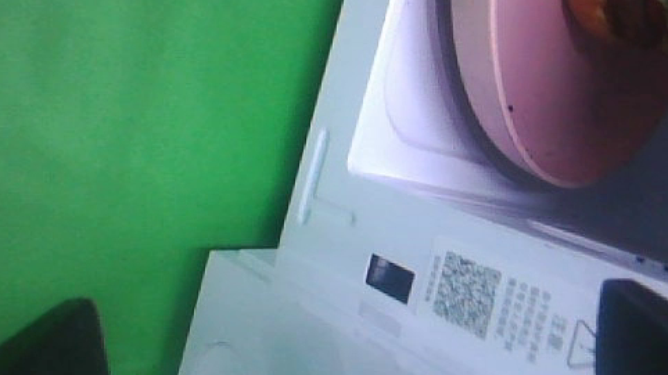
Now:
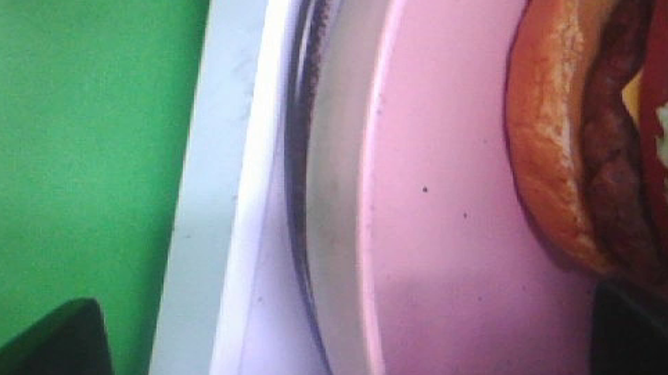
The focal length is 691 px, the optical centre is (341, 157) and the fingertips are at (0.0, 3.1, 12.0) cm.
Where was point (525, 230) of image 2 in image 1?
[561, 14]
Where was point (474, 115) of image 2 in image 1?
out of view
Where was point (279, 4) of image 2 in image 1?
out of view
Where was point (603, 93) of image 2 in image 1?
out of view
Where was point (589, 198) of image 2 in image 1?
out of view
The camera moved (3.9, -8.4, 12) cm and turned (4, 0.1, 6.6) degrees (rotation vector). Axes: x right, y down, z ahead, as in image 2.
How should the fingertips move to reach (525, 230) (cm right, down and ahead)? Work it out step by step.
Same point in image 1: (561, 14)
Lens distortion: small
Without the rotation = (561, 14) rotated by (-4, -0.1, -6.6) degrees = (542, 40)
Shift in y = 40 - 230 = -190 px
Pixels from centre = 40 - 157 = -117 px
Depth = (focal length * move down - pixels from centre * move ahead) / shift = (691 * (-8.4) - (-117) * 12) / (-190) = (-5804.4 - (-1404)) / (-190) = -4400.4 / (-190) = 23.2 cm
Right of the camera = (x - centre x) * depth / focal length = (525 - 341) * 23.2 / 691 = 6.2 cm
Down from the camera = (y - centre y) * depth / focal length = (230 - 157) * 23.2 / 691 = 2.5 cm
Offset = (right, down, depth) - fingertips = (6.2, 2.5, 23.2) - (0.0, 3.1, 12.0) = (6.2, -0.6, 11.2) cm
Between the fingers? no
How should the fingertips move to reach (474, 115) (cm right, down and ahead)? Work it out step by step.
Same point in image 1: out of view, so can't triangulate
Estimated depth: about 20.3 cm
Right of the camera = (x - centre x) * depth / focal length = (474 - 341) * 20.3 / 691 = 3.9 cm
Down from the camera = (y - centre y) * depth / focal length = (115 - 157) * 20.3 / 691 = -1.2 cm
Offset = (right, down, depth) - fingertips = (3.9, -1.2, 20.3) - (0.0, 3.1, 12.0) = (3.9, -4.3, 8.3) cm
Between the fingers? no
